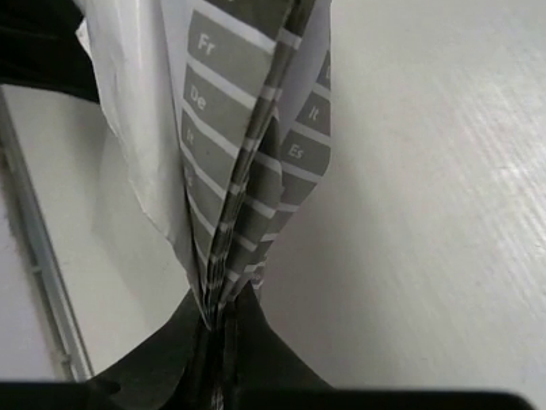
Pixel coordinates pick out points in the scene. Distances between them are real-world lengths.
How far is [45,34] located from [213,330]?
0.147 meters

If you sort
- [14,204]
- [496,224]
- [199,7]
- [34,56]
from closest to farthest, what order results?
[199,7] < [34,56] < [496,224] < [14,204]

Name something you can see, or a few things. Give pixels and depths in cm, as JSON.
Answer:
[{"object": "grey index-tabbed pages", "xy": [255, 116], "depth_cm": 8.3}]

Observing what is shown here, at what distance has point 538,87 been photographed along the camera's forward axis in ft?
0.839

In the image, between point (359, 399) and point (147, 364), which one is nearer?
point (359, 399)

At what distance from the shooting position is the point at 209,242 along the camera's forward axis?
96mm

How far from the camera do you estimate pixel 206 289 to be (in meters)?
0.103

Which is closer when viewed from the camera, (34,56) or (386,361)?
(34,56)

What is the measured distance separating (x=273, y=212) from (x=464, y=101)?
0.196 meters

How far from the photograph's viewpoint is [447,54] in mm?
271

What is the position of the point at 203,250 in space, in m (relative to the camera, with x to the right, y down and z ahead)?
(-0.013, 0.008, 0.098)

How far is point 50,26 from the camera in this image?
194 mm

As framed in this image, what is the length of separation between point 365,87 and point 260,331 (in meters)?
0.203

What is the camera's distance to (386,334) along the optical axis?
0.262 metres

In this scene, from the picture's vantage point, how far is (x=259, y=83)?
3.12 inches

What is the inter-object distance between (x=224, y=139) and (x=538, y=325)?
21.1 cm

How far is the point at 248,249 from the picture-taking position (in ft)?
0.339

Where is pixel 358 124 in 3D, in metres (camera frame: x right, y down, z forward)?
(0.044, -0.041, 0.278)
